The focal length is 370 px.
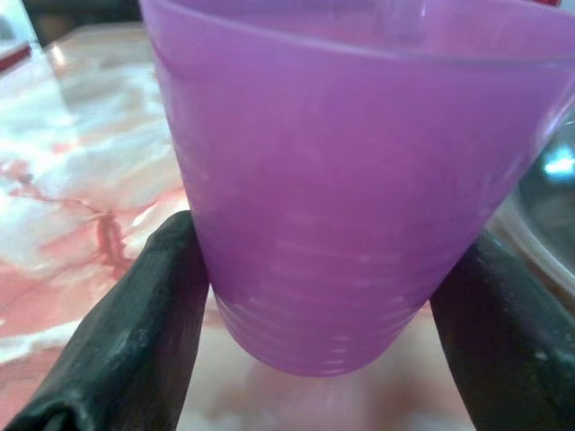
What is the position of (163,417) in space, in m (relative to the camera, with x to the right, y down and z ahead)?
(-0.022, 0.035, 0.062)

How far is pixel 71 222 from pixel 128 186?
0.139ft

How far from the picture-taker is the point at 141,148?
0.280 m

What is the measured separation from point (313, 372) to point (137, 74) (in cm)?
47.9

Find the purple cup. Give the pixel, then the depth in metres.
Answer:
[350,180], 0.050 metres

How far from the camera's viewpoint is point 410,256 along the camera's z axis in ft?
0.196

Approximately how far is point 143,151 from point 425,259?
25.9 centimetres

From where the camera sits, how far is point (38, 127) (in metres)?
0.321

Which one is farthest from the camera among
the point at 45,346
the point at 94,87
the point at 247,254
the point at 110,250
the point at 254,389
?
the point at 94,87

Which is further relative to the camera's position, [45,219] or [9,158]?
[9,158]

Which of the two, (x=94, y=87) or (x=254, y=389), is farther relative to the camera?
(x=94, y=87)

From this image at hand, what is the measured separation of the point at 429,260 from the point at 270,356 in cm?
4.8

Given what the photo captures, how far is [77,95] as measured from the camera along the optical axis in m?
0.395

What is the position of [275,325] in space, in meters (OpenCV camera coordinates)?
(-0.004, 0.023, 0.075)

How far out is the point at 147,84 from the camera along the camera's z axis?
422 mm

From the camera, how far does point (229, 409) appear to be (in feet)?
0.375

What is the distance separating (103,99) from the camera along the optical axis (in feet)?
1.253

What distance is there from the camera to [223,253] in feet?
0.222
